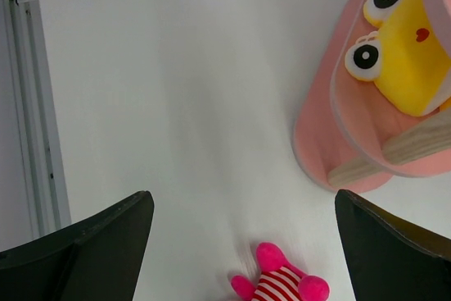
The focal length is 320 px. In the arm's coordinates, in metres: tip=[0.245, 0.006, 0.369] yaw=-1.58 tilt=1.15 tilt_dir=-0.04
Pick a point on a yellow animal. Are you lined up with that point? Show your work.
Yellow animal: at (401, 57)
Spot straight below the gripper: (231, 233)
Error right in the image ≈ 0.149 m
Error up in the image ≈ 0.144 m
Image right, in the arm's axes = (cos(yaw), sin(yaw)) = (cos(-1.58), sin(-1.58)) = (-0.009, -1.000)
Image up, in the arm's axes = (-sin(yaw), cos(yaw)) = (1.000, -0.009)
Move = error right × image right + error up × image up = 0.149 × (-0.009, -1.000) + 0.144 × (1.000, -0.009) = (0.143, -0.150) m
Target = tip + move = (0.245, 0.006) + (0.143, -0.150) = (0.388, -0.144) m
Distance to move = √(0.143² + (-0.150)²) = 0.207 m
Lined up (within 0.02 m)? 0.207 ≥ 0.02, so no
